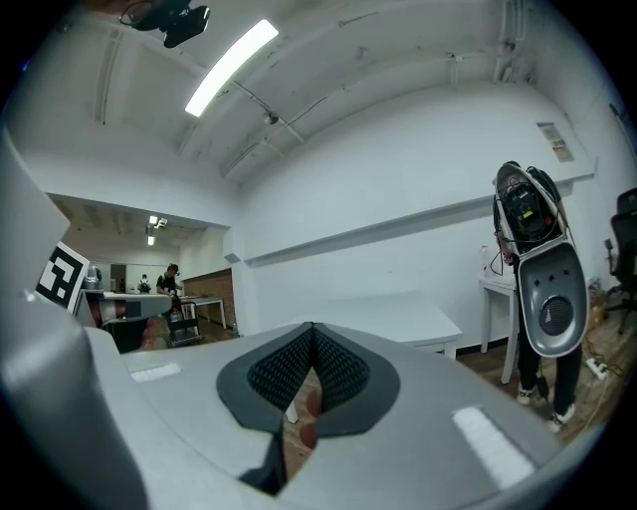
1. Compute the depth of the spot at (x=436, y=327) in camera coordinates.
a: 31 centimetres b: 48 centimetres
b
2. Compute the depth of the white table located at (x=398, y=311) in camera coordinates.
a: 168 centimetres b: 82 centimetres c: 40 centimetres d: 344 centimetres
b
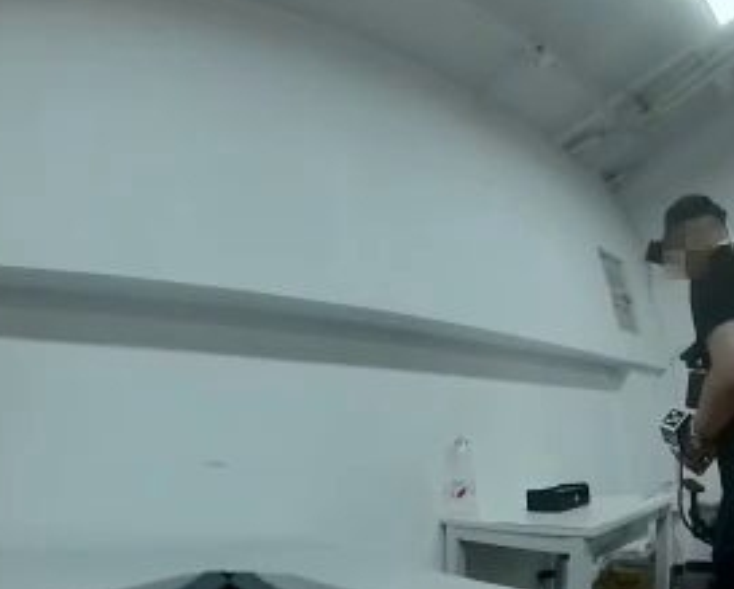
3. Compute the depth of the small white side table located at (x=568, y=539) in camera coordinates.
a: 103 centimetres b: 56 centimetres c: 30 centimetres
a
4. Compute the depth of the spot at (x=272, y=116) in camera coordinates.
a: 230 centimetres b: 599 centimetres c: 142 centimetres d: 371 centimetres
c
